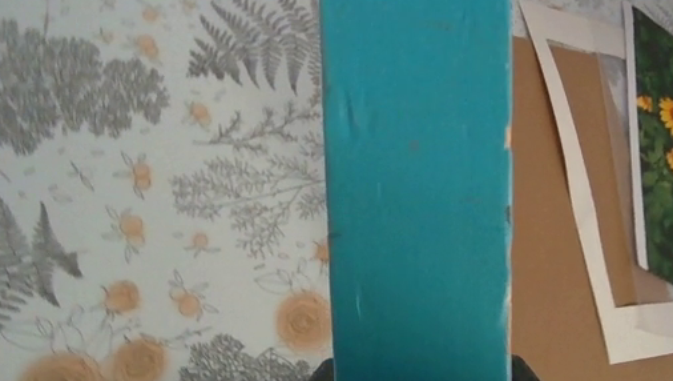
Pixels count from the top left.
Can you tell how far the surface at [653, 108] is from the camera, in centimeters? The camera is separated from the surface at [653, 108] by 67.7 centimeters.
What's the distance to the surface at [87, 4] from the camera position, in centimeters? Seen from the camera, the surface at [87, 4] lies at a depth of 41.1 centimeters.
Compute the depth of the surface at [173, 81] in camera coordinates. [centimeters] From the viewpoint of this photo, the surface at [173, 81] is 42.0 centimeters away.
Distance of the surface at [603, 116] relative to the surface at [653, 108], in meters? As the crow flies, the surface at [653, 108] to the surface at [603, 116] is 0.112 meters.
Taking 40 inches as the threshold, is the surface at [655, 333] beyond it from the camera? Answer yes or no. No.
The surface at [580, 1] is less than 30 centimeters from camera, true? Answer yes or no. No.
